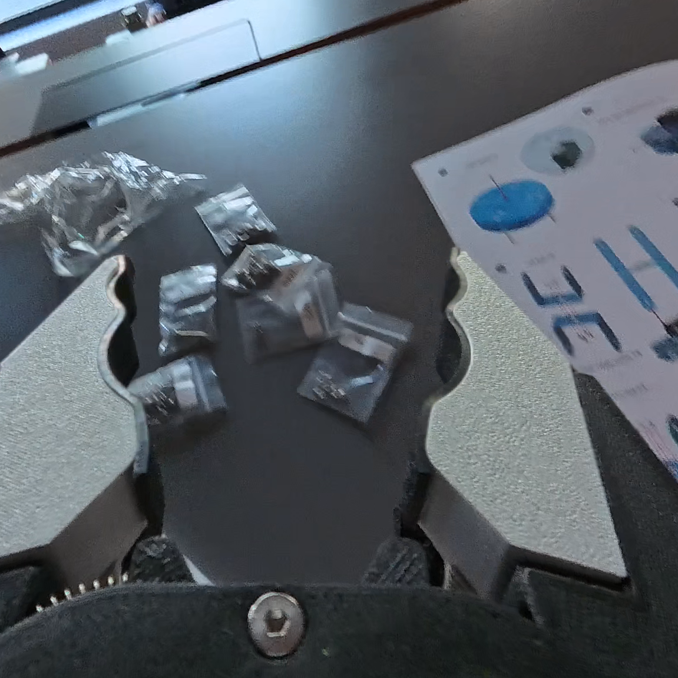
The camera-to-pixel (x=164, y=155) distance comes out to 39.1 cm.
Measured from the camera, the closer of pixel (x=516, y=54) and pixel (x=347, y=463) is pixel (x=347, y=463).
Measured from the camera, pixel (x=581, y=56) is 36.2 cm away.
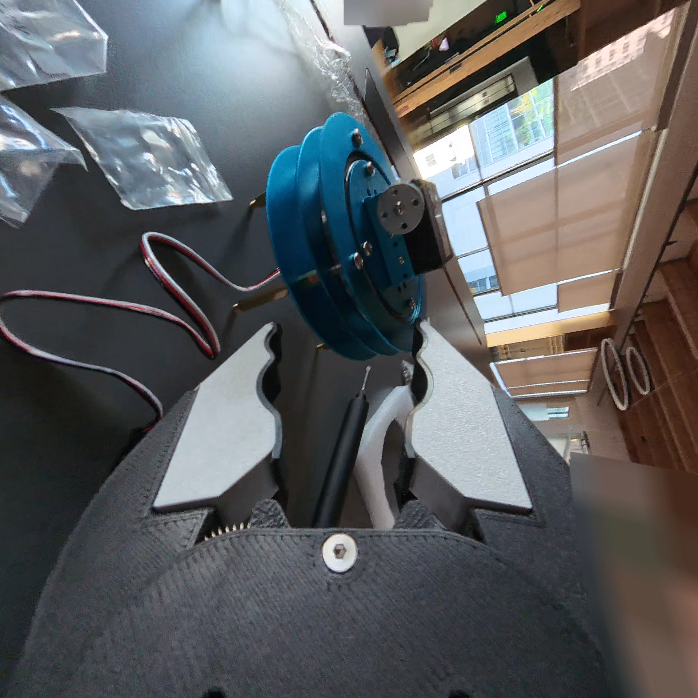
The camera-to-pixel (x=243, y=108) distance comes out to 18.8 cm.
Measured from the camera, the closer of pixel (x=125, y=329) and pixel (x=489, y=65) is pixel (x=125, y=329).
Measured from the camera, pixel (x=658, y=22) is 232.3 cm away.
